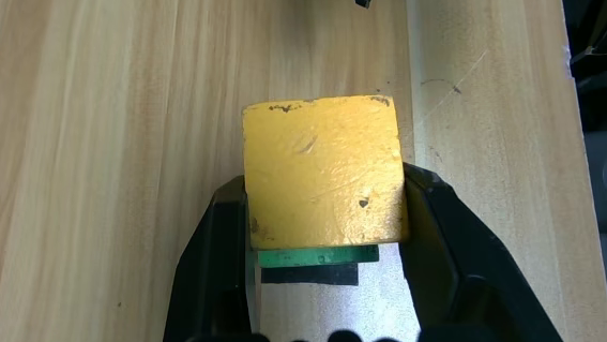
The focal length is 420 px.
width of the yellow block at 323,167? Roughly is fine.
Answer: about 4 centimeters
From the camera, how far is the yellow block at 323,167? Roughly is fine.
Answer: about 11 centimeters
